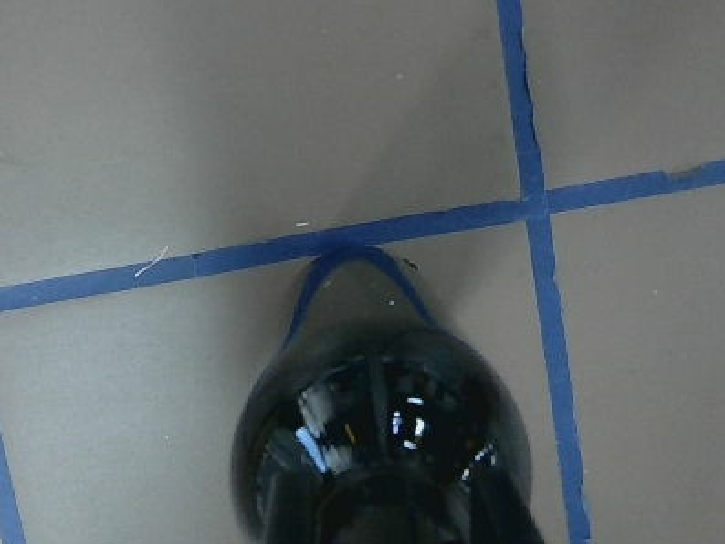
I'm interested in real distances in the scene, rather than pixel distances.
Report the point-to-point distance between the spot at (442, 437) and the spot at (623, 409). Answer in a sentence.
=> The real-world distance between the spot at (442, 437) and the spot at (623, 409) is approximately 214 millimeters.
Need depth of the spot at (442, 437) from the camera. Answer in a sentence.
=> The spot at (442, 437) sits 180 millimeters from the camera.
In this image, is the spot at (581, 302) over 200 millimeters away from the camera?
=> Yes.
